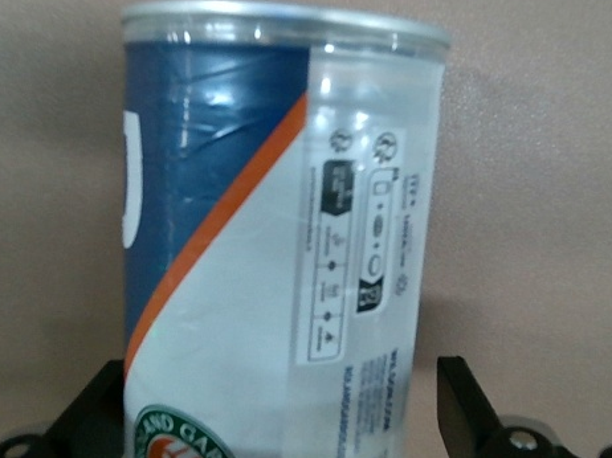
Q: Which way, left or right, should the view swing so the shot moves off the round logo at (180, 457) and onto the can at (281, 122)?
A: right
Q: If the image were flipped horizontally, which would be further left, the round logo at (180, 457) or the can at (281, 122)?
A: the can
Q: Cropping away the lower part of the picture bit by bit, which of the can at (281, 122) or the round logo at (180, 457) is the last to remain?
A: the can
